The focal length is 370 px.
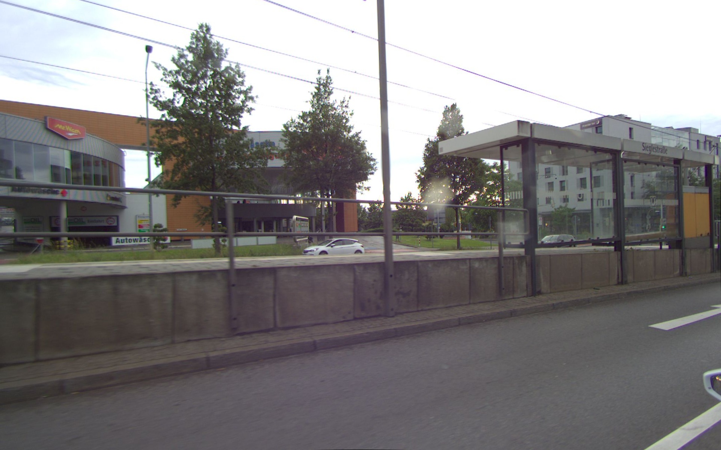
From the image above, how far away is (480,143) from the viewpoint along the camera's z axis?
829cm

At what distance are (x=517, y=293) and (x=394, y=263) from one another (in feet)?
10.2

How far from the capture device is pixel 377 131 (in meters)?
5.67

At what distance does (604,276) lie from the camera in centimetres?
918

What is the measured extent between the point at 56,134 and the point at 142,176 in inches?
818

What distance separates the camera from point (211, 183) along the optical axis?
24121 mm

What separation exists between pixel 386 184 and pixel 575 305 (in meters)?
4.32

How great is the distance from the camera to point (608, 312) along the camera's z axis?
643 centimetres

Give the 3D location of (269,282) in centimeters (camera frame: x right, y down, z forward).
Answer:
(-124, 69, 486)

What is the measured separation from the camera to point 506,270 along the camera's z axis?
7.27 m

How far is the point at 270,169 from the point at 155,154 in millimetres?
34530

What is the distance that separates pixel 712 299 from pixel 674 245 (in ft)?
14.0

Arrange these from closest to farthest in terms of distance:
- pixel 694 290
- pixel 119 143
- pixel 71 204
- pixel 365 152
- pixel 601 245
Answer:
1. pixel 694 290
2. pixel 601 245
3. pixel 365 152
4. pixel 71 204
5. pixel 119 143

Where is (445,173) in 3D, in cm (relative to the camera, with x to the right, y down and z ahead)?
(755, -483, 3407)

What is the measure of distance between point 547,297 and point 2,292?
7.92 meters

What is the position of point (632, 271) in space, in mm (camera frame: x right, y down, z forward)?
(7213, 1127, 9909)

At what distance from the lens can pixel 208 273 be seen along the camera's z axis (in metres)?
4.46

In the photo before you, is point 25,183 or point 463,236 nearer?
point 25,183

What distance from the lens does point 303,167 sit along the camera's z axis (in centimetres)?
3065

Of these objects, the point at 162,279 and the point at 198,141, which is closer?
the point at 162,279

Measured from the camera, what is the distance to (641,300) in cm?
750

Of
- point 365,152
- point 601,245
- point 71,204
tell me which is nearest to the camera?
point 601,245

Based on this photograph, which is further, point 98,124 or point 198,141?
point 98,124
